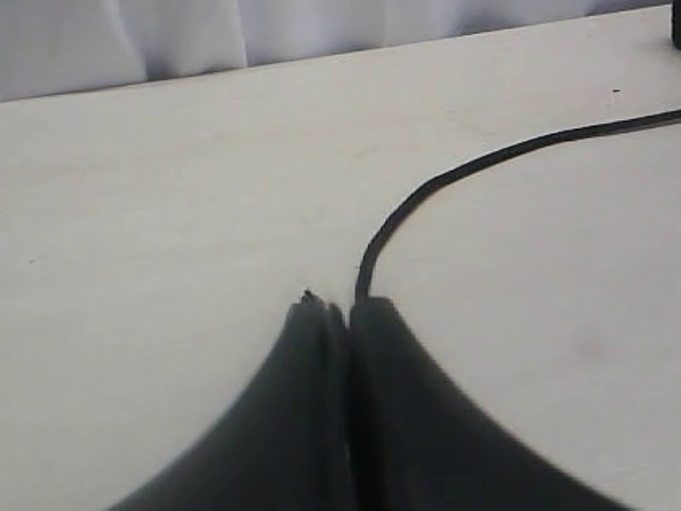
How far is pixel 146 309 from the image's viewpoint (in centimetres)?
42.3

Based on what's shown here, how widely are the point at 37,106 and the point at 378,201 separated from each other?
12.31 inches

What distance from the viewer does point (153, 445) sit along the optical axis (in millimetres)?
352

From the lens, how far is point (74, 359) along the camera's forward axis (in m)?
0.397

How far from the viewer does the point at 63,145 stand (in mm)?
575

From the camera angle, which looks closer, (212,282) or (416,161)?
(212,282)

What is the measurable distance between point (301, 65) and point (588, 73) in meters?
0.235

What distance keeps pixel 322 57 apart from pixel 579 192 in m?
0.286

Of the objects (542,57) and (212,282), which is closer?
(212,282)

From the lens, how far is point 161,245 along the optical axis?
468 mm

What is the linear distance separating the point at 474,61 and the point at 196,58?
23.1cm

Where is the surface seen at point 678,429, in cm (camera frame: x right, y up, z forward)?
(14.1, -7.2, 34.1)

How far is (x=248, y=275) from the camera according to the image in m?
0.441

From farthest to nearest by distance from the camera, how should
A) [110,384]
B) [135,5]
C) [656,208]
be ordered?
[135,5] → [656,208] → [110,384]

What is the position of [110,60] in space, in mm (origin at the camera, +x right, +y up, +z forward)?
(-186, 157, 628)

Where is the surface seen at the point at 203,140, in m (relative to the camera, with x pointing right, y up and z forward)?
(-0.100, 0.083, 0.568)

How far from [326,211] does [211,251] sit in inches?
2.97

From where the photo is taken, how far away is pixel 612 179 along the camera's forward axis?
0.494 meters

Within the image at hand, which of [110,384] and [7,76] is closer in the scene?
[110,384]

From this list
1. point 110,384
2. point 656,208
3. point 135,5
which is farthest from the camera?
point 135,5

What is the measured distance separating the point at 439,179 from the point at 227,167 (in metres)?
0.144

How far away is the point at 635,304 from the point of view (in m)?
0.402

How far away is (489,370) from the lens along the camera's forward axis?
374mm
